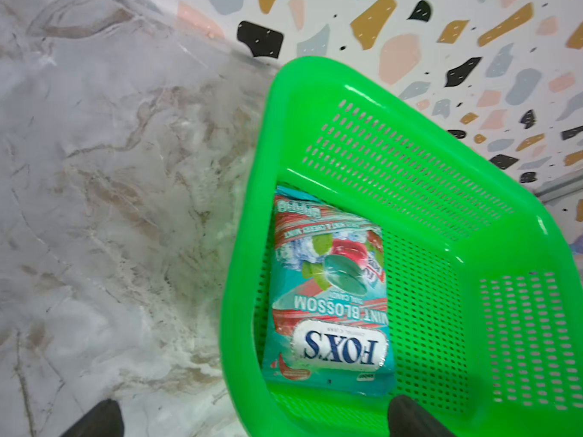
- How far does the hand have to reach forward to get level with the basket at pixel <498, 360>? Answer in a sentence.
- The forward distance from the fingertips along the tool axis to the basket at pixel <498, 360> is 17 centimeters.
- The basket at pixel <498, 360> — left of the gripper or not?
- nope
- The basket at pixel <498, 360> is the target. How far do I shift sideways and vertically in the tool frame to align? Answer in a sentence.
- The sideways and vertical offset from the gripper's axis to the basket at pixel <498, 360> is 27 centimeters right and 16 centimeters down.
